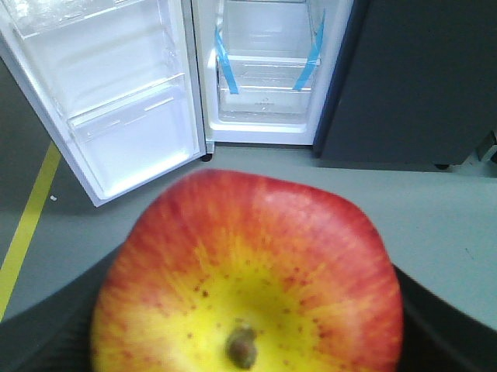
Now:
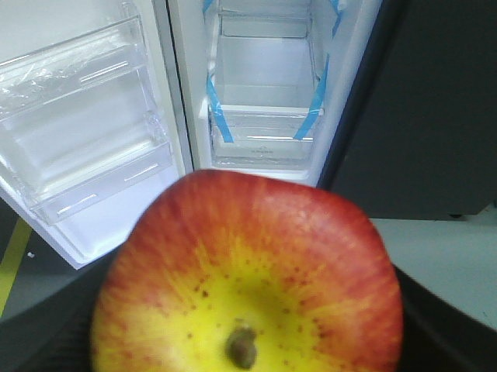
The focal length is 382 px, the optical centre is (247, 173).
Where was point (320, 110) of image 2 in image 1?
[317, 60]
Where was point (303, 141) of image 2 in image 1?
[302, 92]
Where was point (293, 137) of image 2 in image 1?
[293, 87]
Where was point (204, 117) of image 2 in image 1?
[212, 67]
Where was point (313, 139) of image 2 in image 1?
[311, 90]
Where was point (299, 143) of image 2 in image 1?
[298, 94]
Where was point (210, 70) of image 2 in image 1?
[218, 25]
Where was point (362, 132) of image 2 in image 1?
[354, 74]
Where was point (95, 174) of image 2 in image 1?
[119, 103]
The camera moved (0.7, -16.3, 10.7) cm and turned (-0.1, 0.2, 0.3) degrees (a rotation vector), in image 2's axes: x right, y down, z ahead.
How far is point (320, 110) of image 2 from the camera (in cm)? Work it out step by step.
Match in image 1: (317, 60)
Lens distortion: small
Without the rotation = (317, 60) rotated by (0.1, -0.2, -0.3) degrees = (315, 59)
Disparity in y = 59 - 110 = -51 px
Pixels from centre = 59 - 173 = -114 px
Depth = (focal length * move down - pixels from centre * move ahead) / disparity = (382 * (-16.3) - (-114) * 10.7) / (-51) = (-6226.6 - (-1219.8)) / (-51) = -5006.8 / (-51) = 98.2 cm
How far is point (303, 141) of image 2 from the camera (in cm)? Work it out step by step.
Match in image 1: (302, 92)
Lens distortion: small
Without the rotation = (302, 92) rotated by (0.1, -0.2, -0.3) degrees = (300, 91)
Disparity in y = 91 - 141 = -50 px
Pixels from centre = 91 - 173 = -82 px
Depth = (focal length * move down - pixels from centre * move ahead) / disparity = (382 * (-16.3) - (-82) * 10.7) / (-50) = (-6226.6 - (-877.4)) / (-50) = -5349.2 / (-50) = 107.0 cm
